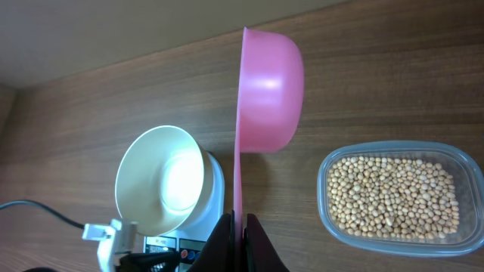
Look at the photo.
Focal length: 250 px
The pink scoop located at (268, 83) lies at roughly 0.10 m from the camera.
The real-world width of the beans located at (393, 197) is close to 0.09 m.
The vector from the pink scoop located at (268, 83) to the beans located at (393, 197) has a length of 0.27 m.
The distance between the lens and the beans located at (393, 197) is 0.29 m.
